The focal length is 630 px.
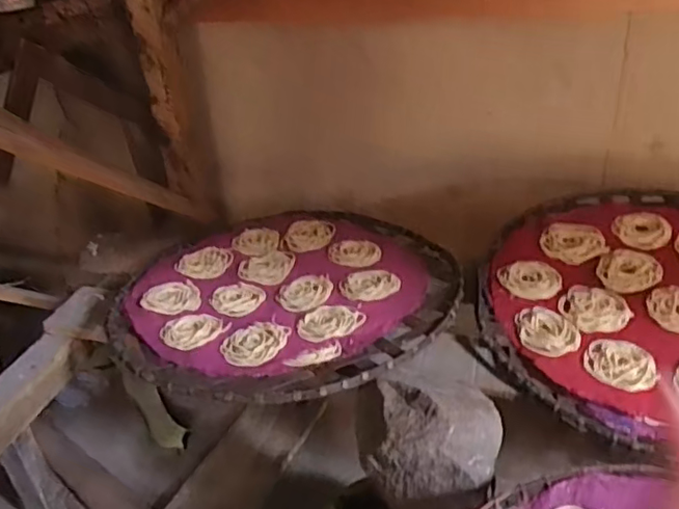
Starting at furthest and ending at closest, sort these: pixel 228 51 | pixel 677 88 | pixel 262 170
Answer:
pixel 262 170 > pixel 228 51 > pixel 677 88

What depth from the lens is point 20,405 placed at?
72.9cm

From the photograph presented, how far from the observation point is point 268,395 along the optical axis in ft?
1.95

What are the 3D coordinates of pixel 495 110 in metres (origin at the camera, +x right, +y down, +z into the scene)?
(0.255, -0.235, 1.032)

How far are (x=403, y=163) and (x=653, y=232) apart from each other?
1.539ft

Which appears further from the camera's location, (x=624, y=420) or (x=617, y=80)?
(x=617, y=80)

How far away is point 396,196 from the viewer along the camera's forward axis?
1.18 meters

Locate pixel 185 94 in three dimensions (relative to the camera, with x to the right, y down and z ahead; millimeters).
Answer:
(-247, -257, 1013)

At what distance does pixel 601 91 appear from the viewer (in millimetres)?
953

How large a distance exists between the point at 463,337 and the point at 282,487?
1.404ft

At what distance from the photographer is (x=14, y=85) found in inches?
32.04

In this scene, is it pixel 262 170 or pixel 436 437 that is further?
pixel 262 170

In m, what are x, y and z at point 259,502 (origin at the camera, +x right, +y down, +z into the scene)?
(-0.128, 0.393, 1.004)

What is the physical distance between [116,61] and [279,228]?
416 millimetres

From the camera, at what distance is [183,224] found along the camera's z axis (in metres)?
1.10

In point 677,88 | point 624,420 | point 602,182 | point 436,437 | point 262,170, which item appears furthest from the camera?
point 262,170

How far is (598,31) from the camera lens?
0.91 metres

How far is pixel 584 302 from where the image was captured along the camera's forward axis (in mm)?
741

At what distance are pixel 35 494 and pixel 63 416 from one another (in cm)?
30.3

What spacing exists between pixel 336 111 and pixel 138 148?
36.9 cm

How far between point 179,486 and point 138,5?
74.8 cm

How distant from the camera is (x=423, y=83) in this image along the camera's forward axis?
107.3 centimetres
